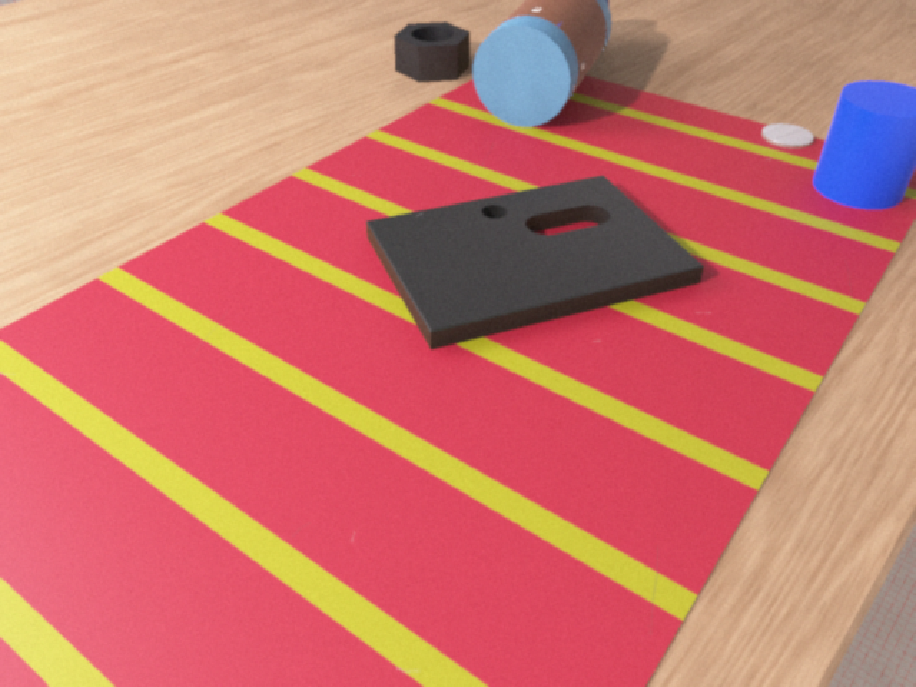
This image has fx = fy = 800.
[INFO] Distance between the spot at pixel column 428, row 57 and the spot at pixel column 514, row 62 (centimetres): 7.5
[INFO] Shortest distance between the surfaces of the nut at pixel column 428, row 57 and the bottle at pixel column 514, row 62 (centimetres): 2.6
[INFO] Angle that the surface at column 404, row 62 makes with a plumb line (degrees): 0
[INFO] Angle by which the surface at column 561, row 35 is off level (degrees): 39
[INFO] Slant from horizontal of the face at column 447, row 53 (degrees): 89
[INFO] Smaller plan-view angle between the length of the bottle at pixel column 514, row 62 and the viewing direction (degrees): 21
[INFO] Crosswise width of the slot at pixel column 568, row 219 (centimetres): 1.6
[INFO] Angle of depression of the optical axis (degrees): 40
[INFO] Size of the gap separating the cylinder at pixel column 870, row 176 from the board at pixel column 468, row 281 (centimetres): 9.2
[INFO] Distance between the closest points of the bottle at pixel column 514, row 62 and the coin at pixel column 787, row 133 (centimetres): 9.5
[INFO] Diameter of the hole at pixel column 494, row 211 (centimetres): 1.1
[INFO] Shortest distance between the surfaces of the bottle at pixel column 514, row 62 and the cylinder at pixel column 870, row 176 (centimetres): 11.9
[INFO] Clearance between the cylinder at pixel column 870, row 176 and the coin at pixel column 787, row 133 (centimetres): 2.2
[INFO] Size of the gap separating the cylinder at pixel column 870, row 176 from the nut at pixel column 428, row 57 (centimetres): 20.1
